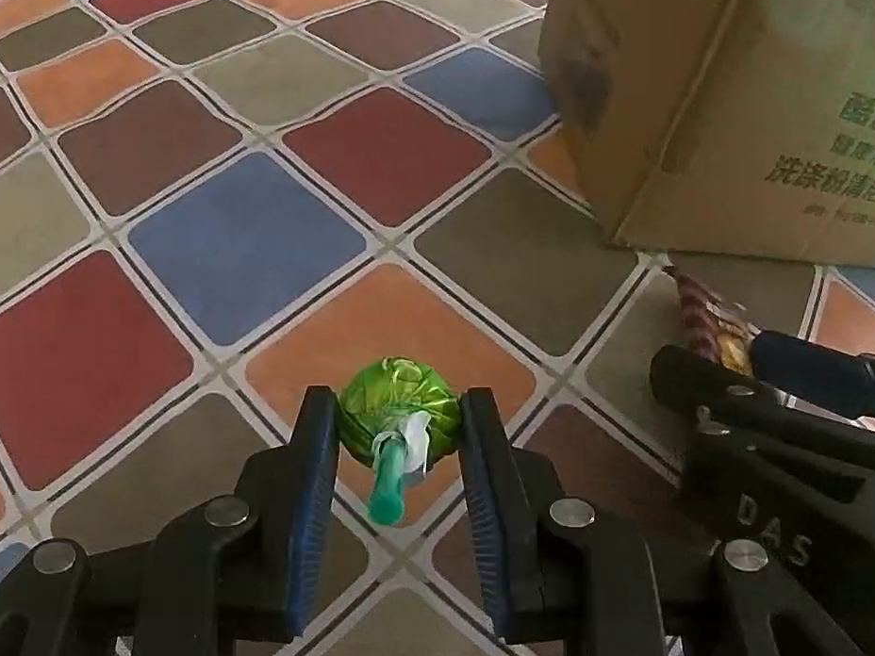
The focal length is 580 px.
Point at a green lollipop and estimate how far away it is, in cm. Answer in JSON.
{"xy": [402, 418], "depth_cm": 10.4}
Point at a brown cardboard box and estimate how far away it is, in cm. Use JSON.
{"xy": [752, 60], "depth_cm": 14.1}
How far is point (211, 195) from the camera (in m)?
0.21
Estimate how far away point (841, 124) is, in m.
0.15
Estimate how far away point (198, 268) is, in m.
0.19
